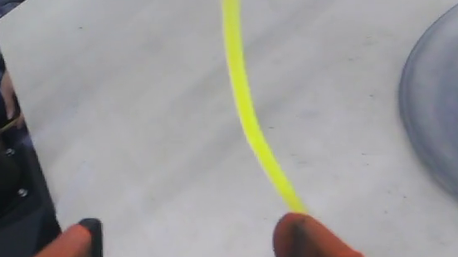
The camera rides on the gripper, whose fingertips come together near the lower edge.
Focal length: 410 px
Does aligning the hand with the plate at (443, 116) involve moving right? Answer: Yes
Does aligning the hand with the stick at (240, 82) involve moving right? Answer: Yes
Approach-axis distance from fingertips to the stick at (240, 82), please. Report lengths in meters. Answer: Approx. 0.34 meters
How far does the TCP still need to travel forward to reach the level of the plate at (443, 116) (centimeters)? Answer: Approx. 21 centimeters
